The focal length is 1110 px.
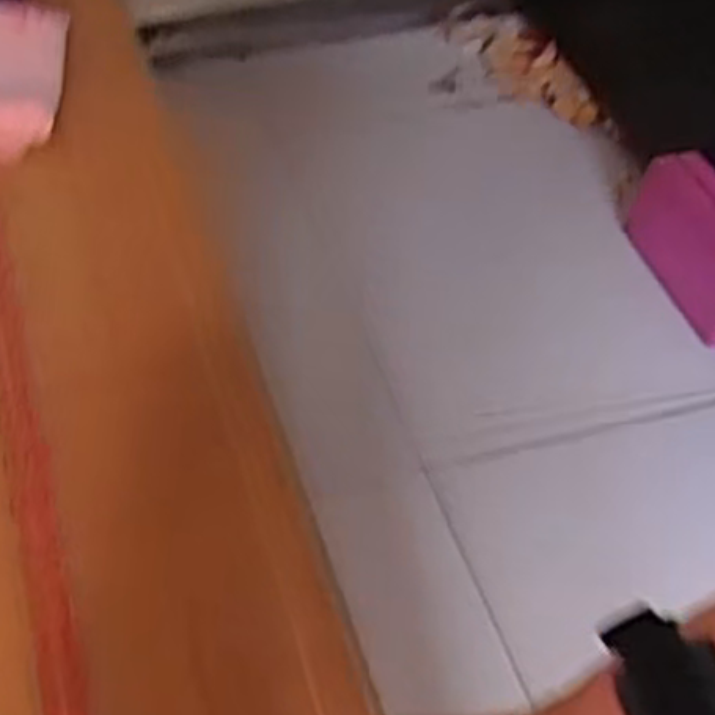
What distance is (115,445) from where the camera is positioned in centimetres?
74.9

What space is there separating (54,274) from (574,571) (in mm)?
847

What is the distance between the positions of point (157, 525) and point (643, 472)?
35.31 inches

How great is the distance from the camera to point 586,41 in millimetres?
1901

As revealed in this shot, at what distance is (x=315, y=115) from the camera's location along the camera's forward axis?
172.5 cm

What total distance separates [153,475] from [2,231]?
21.0cm

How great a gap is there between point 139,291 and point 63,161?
0.133 metres

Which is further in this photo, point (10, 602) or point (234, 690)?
point (234, 690)

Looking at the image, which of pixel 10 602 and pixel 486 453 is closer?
pixel 10 602

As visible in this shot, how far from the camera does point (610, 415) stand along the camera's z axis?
1512mm

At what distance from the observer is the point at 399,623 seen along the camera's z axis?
1.312m

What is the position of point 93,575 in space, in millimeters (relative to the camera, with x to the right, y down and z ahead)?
(-169, 138, 711)

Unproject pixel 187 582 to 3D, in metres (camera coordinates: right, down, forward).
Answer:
(-0.112, 0.145, 0.737)

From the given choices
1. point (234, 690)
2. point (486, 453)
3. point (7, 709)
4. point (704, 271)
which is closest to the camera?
point (7, 709)

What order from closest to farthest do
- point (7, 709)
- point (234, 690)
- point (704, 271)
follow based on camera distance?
1. point (7, 709)
2. point (234, 690)
3. point (704, 271)

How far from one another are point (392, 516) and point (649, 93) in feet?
3.038

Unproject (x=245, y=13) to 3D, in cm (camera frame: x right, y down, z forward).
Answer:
(-18.7, -58.1, 181.5)

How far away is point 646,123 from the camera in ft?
6.263

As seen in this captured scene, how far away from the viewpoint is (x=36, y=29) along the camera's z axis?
90.2 centimetres

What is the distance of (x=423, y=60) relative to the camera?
6.251ft

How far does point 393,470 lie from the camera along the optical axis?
4.575 feet

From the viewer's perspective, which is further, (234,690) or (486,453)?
(486,453)

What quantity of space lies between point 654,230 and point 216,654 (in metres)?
1.169
